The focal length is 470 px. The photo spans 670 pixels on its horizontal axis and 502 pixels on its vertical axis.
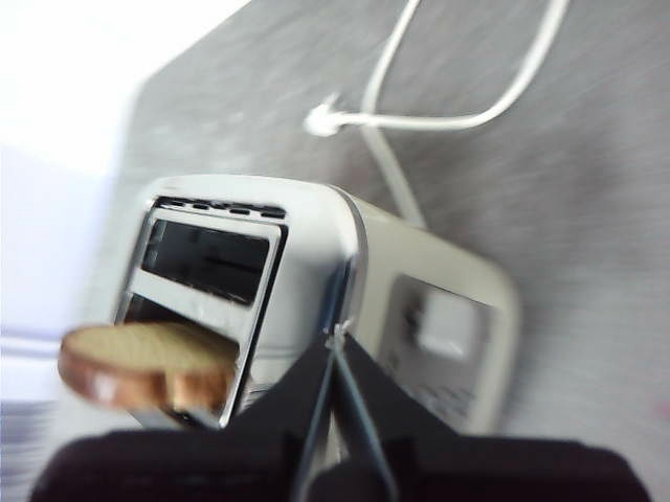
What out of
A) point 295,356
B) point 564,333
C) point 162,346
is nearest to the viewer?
point 295,356

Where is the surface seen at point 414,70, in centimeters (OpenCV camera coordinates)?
(6.9, -17.4, 46.0)

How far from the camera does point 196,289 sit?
0.907 ft

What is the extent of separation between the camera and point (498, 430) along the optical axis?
32.2cm

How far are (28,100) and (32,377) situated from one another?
55.7 centimetres

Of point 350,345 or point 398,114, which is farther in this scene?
point 398,114

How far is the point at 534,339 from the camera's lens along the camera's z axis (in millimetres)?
321

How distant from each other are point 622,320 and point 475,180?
151 millimetres

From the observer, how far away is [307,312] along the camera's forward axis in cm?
21.0

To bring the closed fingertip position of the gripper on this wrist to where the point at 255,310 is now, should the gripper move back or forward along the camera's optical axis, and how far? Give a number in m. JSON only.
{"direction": "forward", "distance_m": 0.098}

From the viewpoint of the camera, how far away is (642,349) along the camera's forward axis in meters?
0.278

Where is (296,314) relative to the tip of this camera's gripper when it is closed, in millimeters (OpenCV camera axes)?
(-21, 4, 80)

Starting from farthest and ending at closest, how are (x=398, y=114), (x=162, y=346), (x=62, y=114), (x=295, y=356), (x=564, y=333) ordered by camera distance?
(x=62, y=114), (x=398, y=114), (x=564, y=333), (x=162, y=346), (x=295, y=356)

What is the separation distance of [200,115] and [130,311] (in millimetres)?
516

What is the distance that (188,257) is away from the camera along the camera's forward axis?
0.311 meters

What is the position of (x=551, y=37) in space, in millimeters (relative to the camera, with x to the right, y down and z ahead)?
(160, -164, 366)

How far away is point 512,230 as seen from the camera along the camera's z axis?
351mm

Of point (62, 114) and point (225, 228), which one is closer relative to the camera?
point (225, 228)

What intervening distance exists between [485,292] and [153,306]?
21.6cm

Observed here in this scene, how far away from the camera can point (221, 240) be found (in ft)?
0.942

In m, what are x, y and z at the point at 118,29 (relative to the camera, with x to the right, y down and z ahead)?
(-0.401, -0.394, 0.847)

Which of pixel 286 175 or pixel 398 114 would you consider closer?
pixel 398 114

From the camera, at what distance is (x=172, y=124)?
2.735ft

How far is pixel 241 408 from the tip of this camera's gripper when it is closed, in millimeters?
113

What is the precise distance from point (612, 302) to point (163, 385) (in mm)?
264

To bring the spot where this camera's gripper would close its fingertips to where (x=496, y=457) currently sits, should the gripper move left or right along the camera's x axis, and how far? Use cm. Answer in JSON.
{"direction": "right", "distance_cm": 1.8}

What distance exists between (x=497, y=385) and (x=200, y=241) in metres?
0.212
